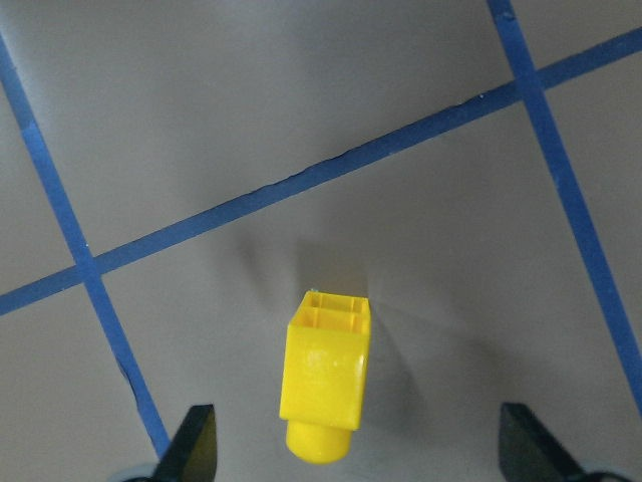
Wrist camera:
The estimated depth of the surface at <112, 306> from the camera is 233 mm.
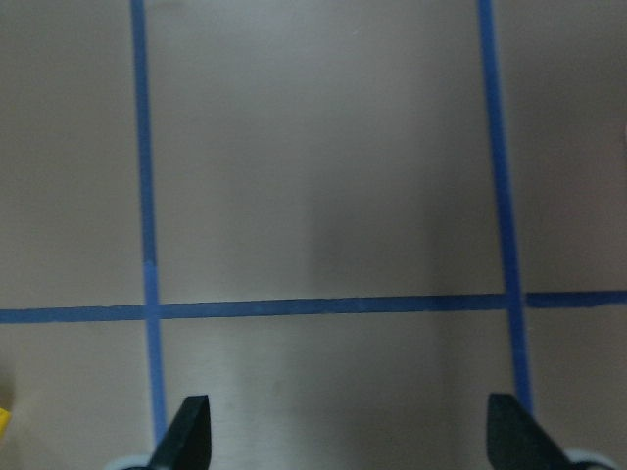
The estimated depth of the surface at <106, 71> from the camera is 315 mm.
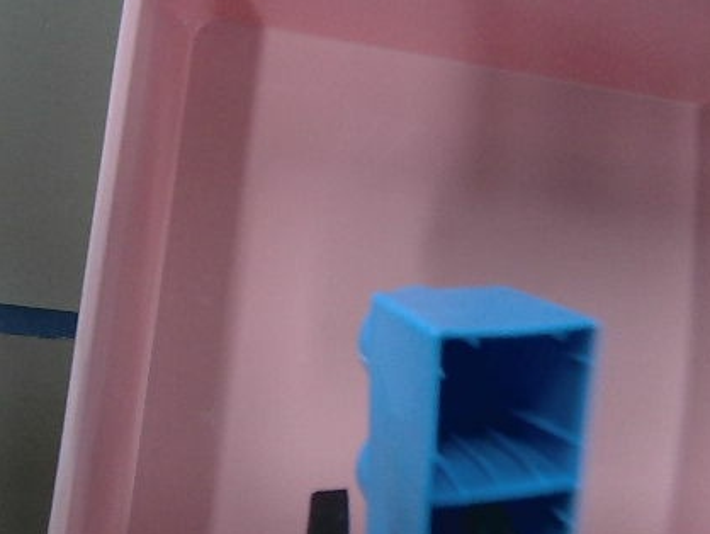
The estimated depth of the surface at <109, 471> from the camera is 236 mm.
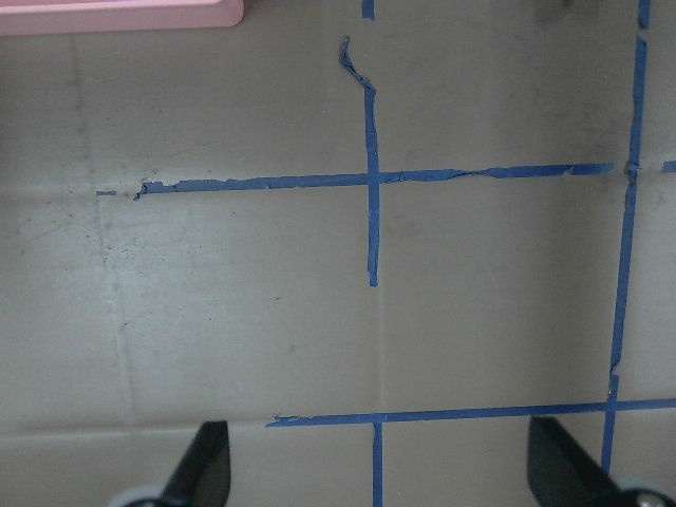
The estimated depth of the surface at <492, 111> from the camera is 435 mm.
